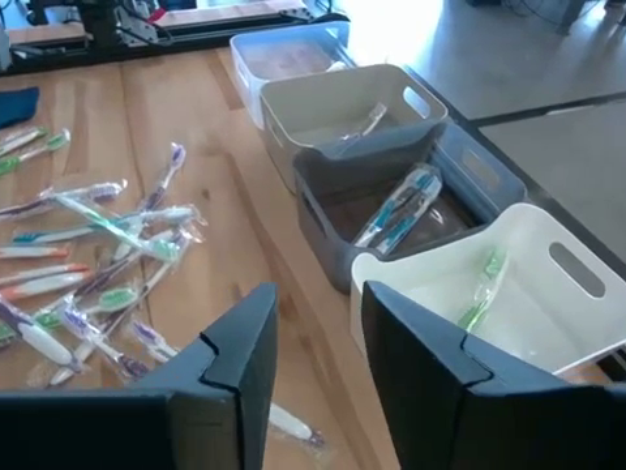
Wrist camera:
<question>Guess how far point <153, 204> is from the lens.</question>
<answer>0.470 meters.</answer>
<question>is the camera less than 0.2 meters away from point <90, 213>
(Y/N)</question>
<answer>N.</answer>
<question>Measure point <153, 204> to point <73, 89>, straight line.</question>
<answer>0.307 meters.</answer>
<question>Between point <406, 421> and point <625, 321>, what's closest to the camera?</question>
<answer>Point <406, 421>.</answer>
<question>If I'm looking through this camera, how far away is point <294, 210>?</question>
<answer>0.484 meters.</answer>
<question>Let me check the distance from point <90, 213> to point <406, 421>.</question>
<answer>0.456 meters.</answer>
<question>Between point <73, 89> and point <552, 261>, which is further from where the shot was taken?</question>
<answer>Point <73, 89>.</answer>
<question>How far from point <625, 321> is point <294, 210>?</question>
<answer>0.314 meters.</answer>
